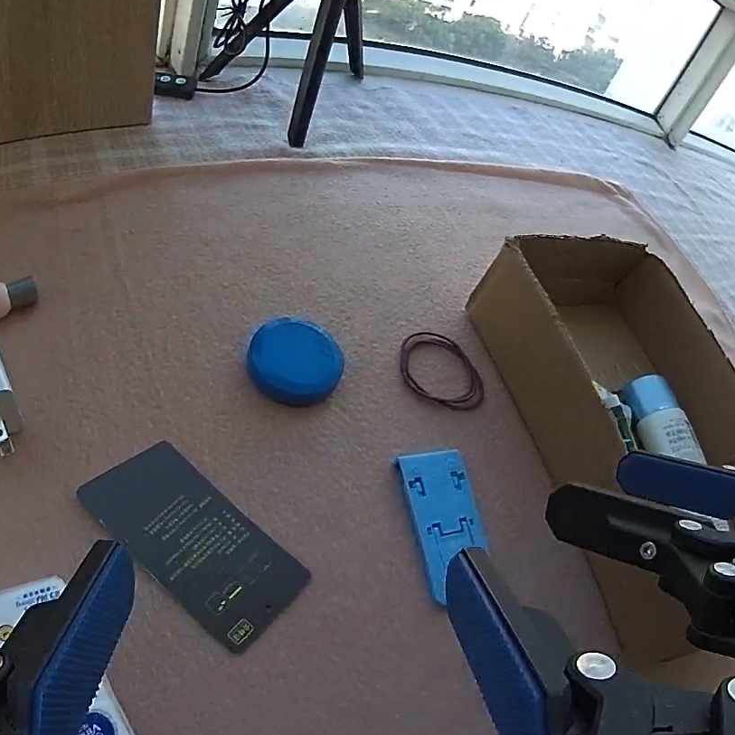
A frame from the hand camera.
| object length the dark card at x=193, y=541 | 9.7cm. |
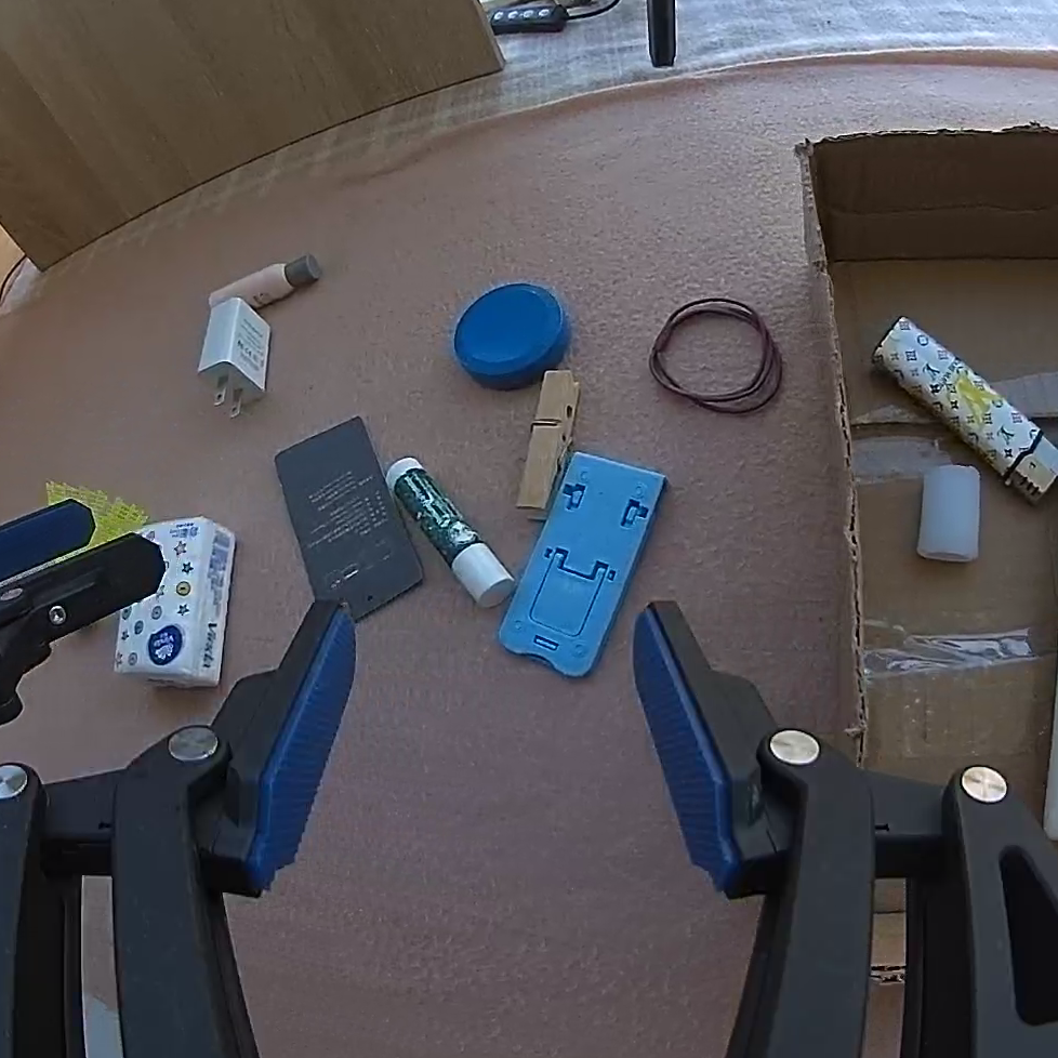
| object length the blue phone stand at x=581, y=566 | 7.6cm. |
